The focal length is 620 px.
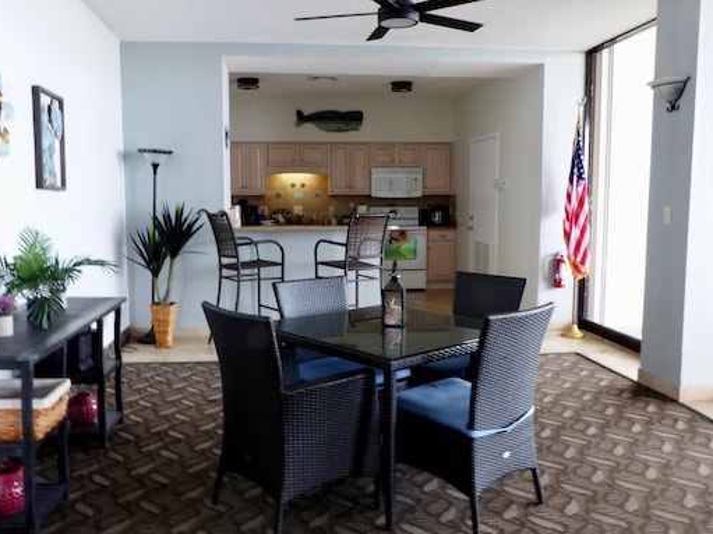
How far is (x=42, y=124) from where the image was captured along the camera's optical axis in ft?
11.1

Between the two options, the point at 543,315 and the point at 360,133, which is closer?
the point at 543,315

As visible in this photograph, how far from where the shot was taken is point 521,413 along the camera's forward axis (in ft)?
7.99

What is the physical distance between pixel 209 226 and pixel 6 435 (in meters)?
3.44

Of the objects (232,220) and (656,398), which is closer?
(656,398)

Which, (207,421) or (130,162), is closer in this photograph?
(207,421)

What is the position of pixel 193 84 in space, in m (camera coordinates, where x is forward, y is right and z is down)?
(5.27, -1.41, -1.58)

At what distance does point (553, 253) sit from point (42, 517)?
4.82 metres

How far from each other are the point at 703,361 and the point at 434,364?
6.44 ft

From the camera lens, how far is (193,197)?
17.7ft

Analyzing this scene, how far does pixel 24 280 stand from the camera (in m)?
2.54

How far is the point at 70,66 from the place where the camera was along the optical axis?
3977 millimetres

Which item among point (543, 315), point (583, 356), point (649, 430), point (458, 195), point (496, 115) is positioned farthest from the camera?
point (458, 195)

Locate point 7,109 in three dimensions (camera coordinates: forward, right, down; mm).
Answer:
(2906, -1673, -757)

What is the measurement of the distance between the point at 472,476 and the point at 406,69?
4354mm

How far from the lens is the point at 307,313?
3.12 meters

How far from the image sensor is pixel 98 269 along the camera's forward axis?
14.8ft

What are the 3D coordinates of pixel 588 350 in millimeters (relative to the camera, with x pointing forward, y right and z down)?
(5219, 1934, 699)

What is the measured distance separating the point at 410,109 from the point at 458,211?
161 centimetres

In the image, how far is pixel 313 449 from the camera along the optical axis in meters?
2.22

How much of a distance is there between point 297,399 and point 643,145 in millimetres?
4455

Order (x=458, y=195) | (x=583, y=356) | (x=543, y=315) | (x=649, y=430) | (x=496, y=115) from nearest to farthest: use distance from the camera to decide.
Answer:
(x=543, y=315) → (x=649, y=430) → (x=583, y=356) → (x=496, y=115) → (x=458, y=195)

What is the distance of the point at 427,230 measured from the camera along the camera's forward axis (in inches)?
344
